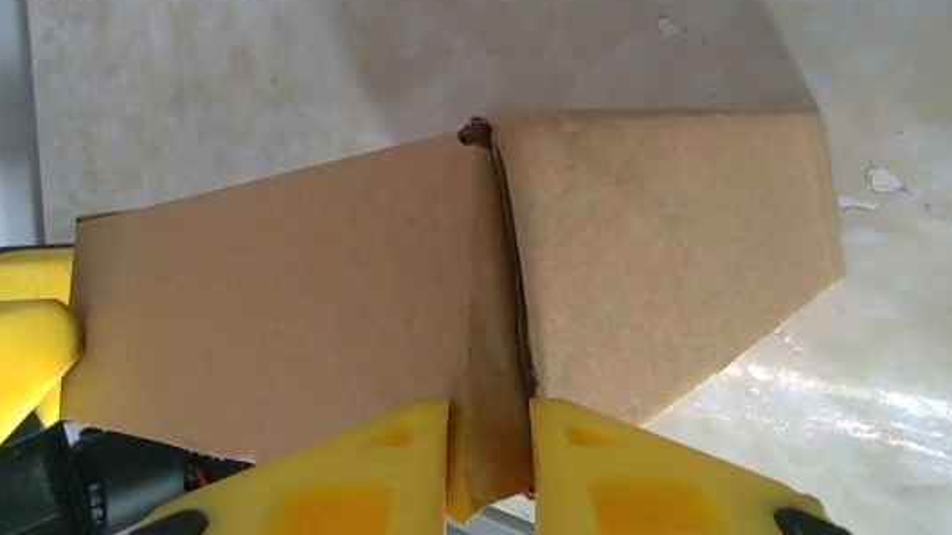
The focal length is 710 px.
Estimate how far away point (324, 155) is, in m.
0.362
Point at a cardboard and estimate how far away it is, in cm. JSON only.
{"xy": [596, 260], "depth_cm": 10.3}
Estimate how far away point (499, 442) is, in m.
0.090
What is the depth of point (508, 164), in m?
0.094
